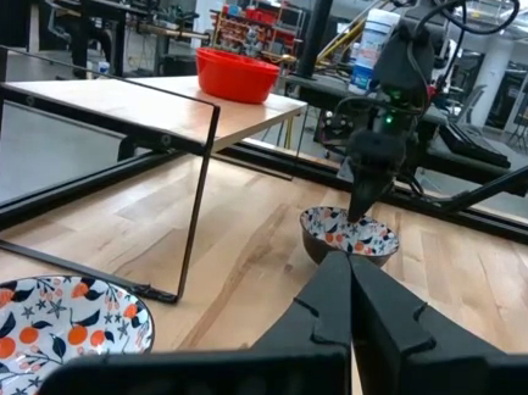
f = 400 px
Pointing the fingers straight at the patterned bowl near column 9, row 332 calls for a shift of 0.239 meters to the left and 0.134 meters down.
The patterned bowl near column 9, row 332 lies ahead of the gripper tips, along the gripper axis, by 0.142 meters.
